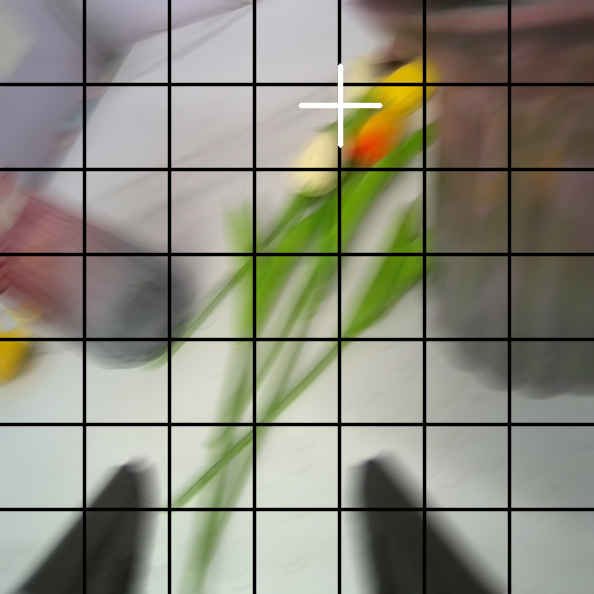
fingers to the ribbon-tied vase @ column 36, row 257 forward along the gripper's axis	6.7 inches
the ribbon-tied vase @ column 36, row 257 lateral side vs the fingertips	left
